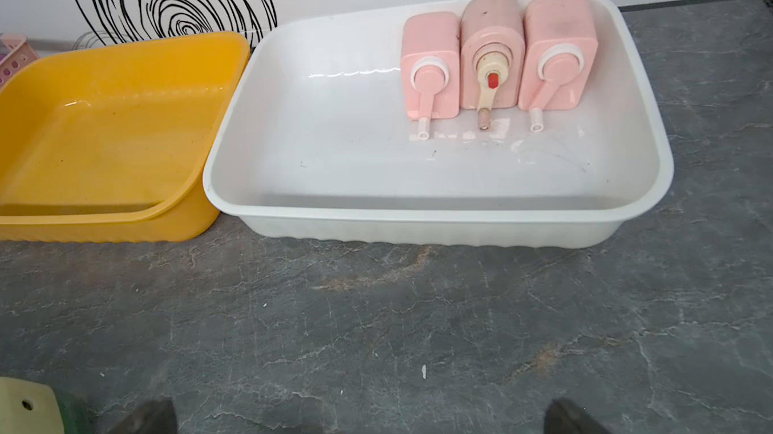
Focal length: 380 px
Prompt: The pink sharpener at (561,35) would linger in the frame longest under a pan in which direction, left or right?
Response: Right

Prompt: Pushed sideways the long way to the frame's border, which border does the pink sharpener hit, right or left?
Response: Left

